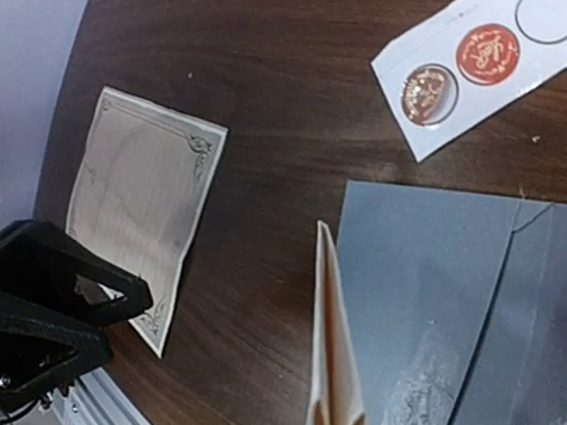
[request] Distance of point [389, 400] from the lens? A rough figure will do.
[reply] ~9 inches.
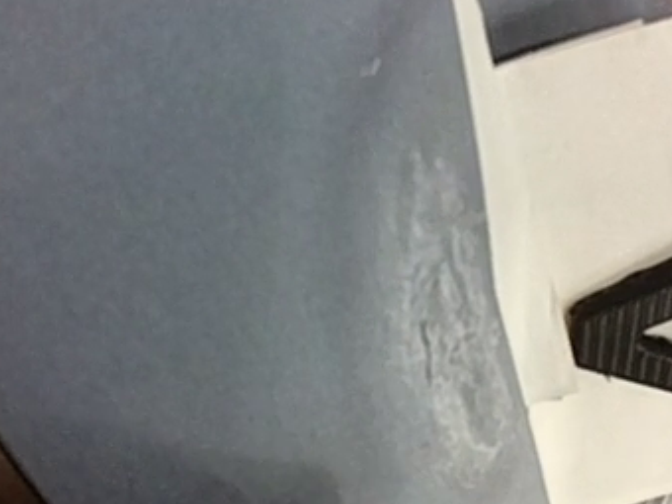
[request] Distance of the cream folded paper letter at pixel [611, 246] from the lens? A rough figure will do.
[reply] ~5 inches.
